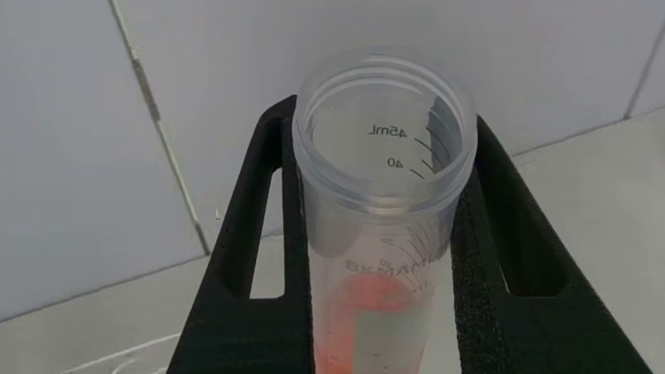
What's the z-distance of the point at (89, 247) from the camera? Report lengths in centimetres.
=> Approximately 42.2 centimeters.
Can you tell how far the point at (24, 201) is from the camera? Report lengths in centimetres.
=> Approximately 36.8 centimeters.
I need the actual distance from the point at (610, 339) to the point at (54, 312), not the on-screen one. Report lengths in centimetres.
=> Approximately 46.5 centimeters.
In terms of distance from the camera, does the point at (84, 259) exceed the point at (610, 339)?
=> Yes.
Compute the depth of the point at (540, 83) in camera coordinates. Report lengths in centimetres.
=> Approximately 46.0 centimeters.
